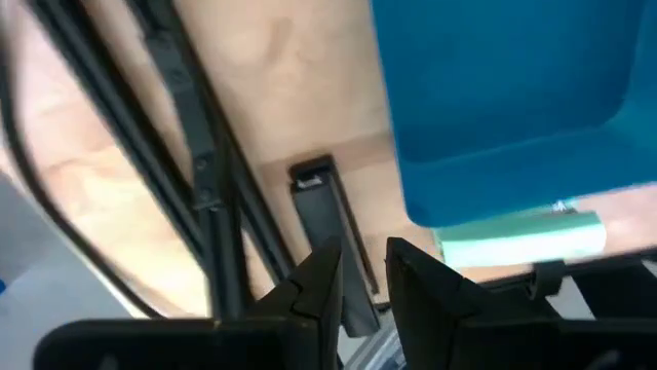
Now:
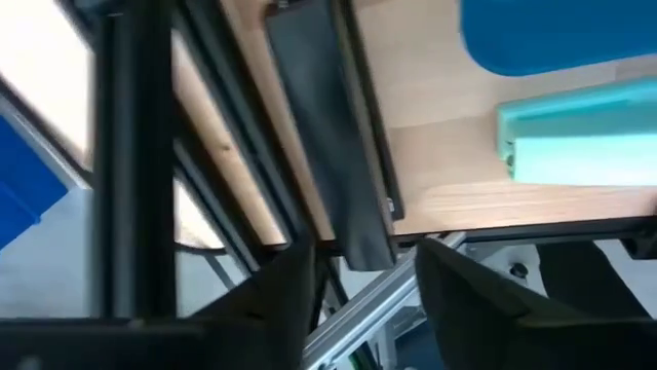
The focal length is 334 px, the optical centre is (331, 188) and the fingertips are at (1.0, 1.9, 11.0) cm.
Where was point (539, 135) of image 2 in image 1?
[458, 239]
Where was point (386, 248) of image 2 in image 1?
[371, 313]
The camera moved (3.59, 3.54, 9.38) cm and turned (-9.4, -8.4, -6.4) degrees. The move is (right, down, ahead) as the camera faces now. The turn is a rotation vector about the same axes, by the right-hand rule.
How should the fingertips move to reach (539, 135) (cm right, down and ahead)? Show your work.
In image 1: (458, 239)
Lens distortion: small
Without the rotation = (458, 239) rotated by (9.4, 8.4, 6.4) degrees = (511, 203)
Disparity in y = 203 − 135 = 68 px
Pixels from centre = 203 − 188 = 15 px
Depth = (focal length × move down − pixels from centre × move ahead) ÷ disparity = (334 × 3.54 − 15 × 9.38) ÷ 68 = (1182.36 − 140.7) ÷ 68 = 1041.66 ÷ 68 = 15.3 cm
Right of the camera ≈ 9.7 cm
Down from the camera ≈ -2.5 cm
Offset = (right, down, depth) − fingertips = (9.7, -2.5, 15.3) − (1.0, 1.9, 11.0) = (8.7, -4.4, 4.3) cm
Would the fingertips close on that exact spot? no
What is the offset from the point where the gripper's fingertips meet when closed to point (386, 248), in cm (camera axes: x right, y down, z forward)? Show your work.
In image 1: (371, 313)
Lens distortion: small
Without the rotation = (371, 313) rotated by (9.4, 8.4, 6.4) degrees = (408, 262)
Disparity in x = 408 − 386 = 22 px
Pixels from centre = 408 − 331 = 77 px
Depth = (focal length × move right − pixels from centre × move ahead) ÷ disparity = (334 × 3.59 − 77 × 9.38) ÷ 22 = (1199.06 − 722.26) ÷ 22 = 476.8 ÷ 22 = 21.7 cm
Right of the camera = (x − centre x) × depth ÷ focal length = (386 − 331) × 21.7 ÷ 334 = 3.6 cm
Down from the camera = (y − centre y) × depth ÷ focal length = (248 − 188) × 21.7 ÷ 334 = 3.9 cm
Offset = (right, down, depth) − fingertips = (3.6, 3.9, 21.7) − (1.0, 1.9, 11.0) = (2.6, 2.0, 10.7) cm
Would the fingertips close on that exact spot? no
